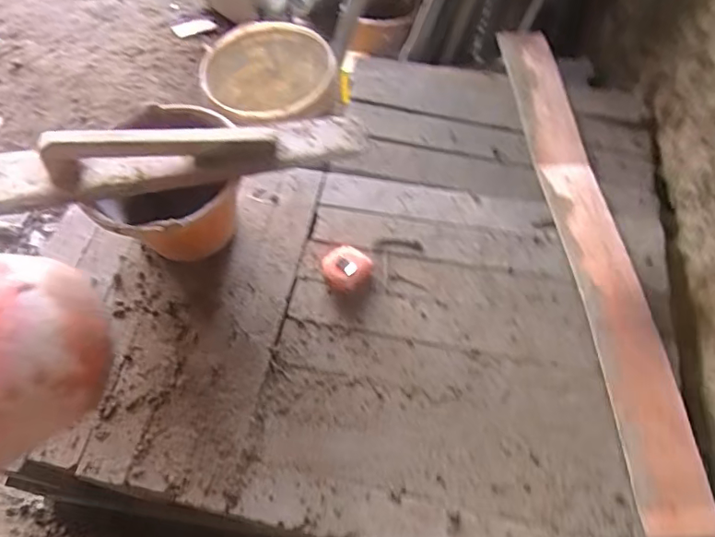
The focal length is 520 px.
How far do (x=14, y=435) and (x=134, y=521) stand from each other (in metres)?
0.674

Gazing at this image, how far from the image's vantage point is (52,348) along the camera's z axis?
0.474 metres

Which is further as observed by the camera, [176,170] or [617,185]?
[617,185]

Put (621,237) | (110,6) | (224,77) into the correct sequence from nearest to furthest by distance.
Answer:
(621,237) < (224,77) < (110,6)

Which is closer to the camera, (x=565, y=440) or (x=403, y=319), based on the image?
(x=565, y=440)

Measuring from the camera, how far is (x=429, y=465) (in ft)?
2.355

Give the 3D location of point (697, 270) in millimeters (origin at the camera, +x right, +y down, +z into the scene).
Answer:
(537, 3, 840)

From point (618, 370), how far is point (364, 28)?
3.923ft

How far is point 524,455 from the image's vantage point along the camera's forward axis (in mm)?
718

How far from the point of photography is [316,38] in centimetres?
119.8

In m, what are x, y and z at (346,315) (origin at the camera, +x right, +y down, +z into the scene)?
(-0.017, 0.074, 0.833)

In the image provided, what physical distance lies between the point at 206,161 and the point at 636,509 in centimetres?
73.8

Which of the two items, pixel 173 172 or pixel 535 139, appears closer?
pixel 173 172

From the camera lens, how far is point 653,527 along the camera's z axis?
65.5 cm

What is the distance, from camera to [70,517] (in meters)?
1.017

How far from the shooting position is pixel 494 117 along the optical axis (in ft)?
3.318

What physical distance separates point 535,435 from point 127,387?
0.597 metres

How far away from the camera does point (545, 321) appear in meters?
0.804

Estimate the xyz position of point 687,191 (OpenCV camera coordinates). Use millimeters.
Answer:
(550, -129, 884)

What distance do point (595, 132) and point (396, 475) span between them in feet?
2.335

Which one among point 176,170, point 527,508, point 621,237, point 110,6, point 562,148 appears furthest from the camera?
point 110,6

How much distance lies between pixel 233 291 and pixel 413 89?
53.6cm

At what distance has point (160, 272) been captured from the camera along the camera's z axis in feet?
2.885
